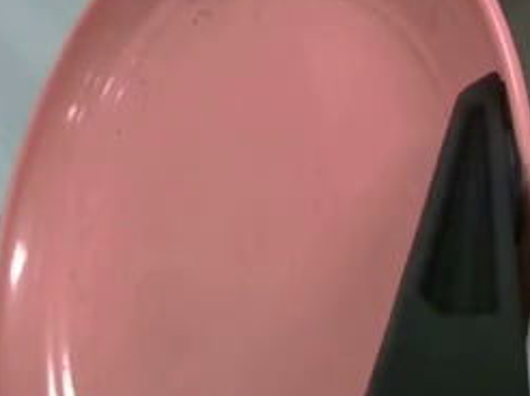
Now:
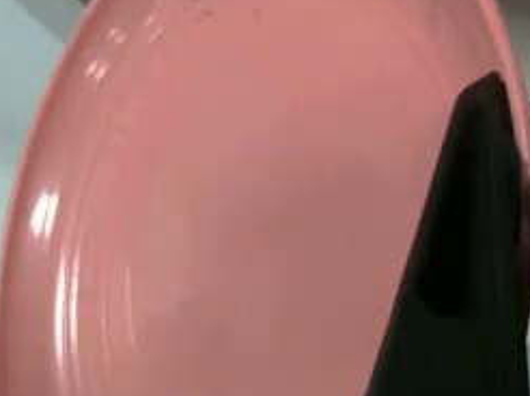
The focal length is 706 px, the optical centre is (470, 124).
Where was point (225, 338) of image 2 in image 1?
hidden
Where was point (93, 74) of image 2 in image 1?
moved
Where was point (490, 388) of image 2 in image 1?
on the gripper
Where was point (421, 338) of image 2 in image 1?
on the gripper
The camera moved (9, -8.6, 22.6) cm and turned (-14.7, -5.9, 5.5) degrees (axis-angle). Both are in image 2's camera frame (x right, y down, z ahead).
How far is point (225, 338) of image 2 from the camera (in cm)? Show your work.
Same point in image 1: hidden, so can't triangulate
Depth by eye ≈ 16.2 cm
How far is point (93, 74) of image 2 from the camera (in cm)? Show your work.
Same point in image 1: it moved, so can't triangulate
Depth by eye ≈ 18.1 cm
